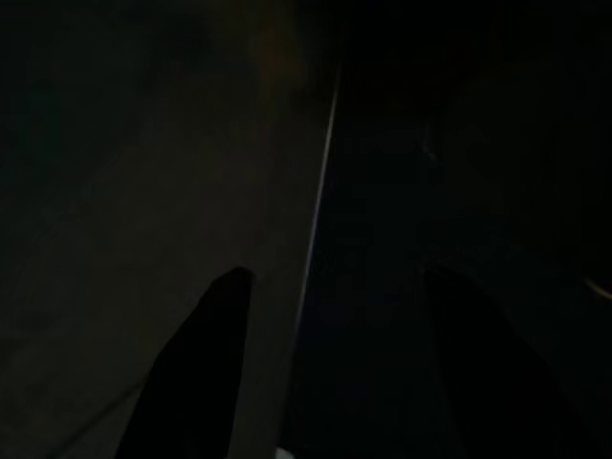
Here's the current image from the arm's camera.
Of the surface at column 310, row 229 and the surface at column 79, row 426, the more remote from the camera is the surface at column 310, row 229.
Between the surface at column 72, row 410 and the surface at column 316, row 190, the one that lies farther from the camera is the surface at column 316, row 190.
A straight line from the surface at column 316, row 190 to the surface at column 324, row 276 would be 16.9cm long.
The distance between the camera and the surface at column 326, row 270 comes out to 76.3cm.
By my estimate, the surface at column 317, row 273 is 76.7cm from the camera.
